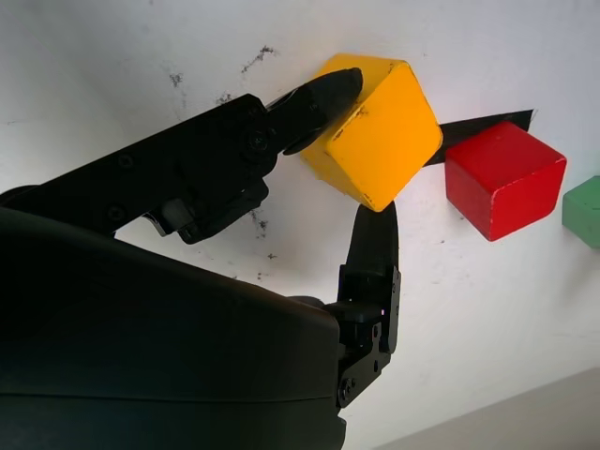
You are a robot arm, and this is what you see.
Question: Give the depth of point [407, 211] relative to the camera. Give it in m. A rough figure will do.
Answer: 0.26 meters

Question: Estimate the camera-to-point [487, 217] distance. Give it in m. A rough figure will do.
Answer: 0.22 meters

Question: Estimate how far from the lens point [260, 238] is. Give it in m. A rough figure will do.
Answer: 0.24 meters

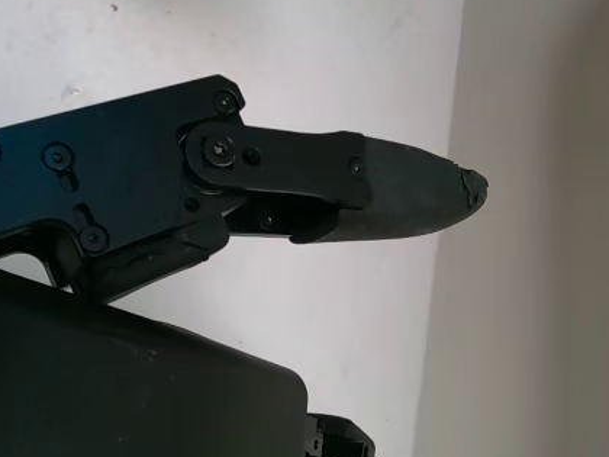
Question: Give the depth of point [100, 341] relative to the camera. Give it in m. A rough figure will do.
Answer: 0.06 meters

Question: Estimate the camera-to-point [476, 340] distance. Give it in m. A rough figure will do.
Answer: 0.67 meters

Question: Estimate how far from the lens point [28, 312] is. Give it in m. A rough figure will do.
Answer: 0.06 meters

